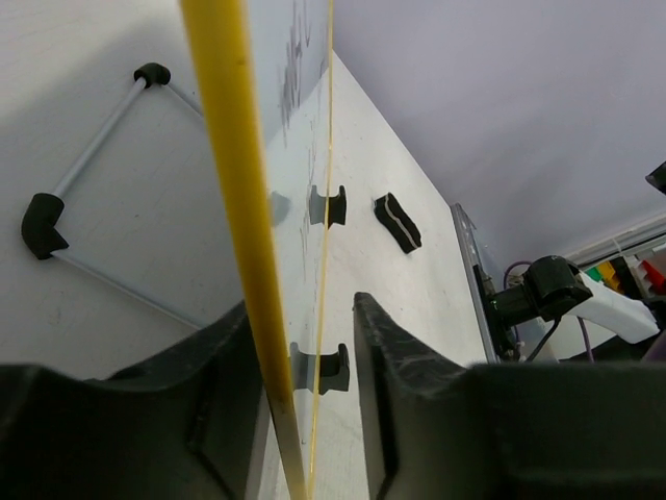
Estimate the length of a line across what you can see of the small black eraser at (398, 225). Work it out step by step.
Real size ~ 7.2 cm
Endpoints: (379, 198), (415, 248)
Apparent size = sqrt((415 - 379)**2 + (248 - 198)**2) = 62 px
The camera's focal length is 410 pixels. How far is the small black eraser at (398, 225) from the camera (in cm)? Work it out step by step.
Depth = focal length * real size / apparent size = 410 * 7.2 / 62 = 47.6 cm
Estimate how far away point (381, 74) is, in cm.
74.1
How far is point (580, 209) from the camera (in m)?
0.901
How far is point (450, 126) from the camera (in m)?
0.798
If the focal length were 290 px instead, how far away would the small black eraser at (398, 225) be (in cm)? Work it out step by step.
Depth = focal length * real size / apparent size = 290 * 7.2 / 62 = 33.7 cm
